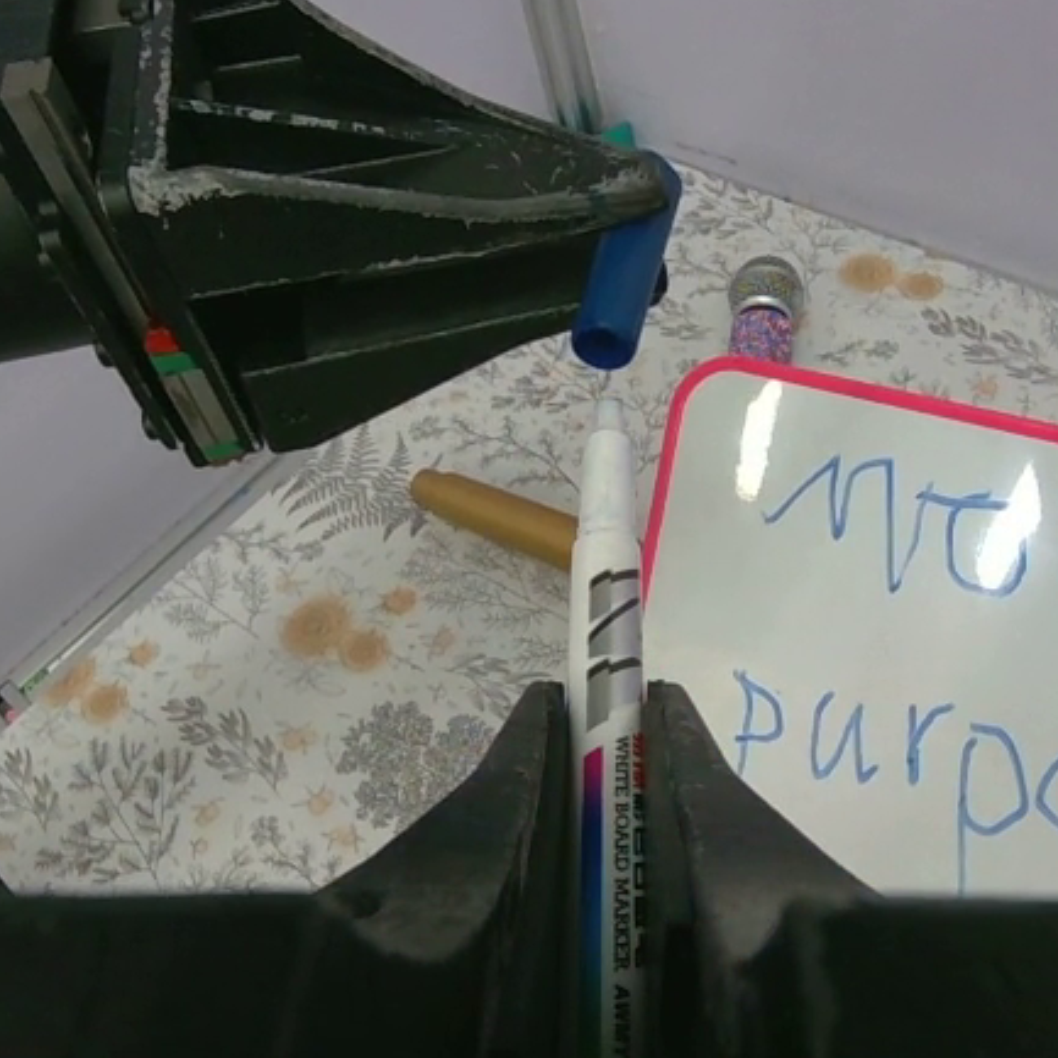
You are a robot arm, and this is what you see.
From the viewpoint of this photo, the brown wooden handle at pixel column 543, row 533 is twenty-five inches away.
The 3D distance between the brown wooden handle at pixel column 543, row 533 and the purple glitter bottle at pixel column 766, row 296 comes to nine inches.
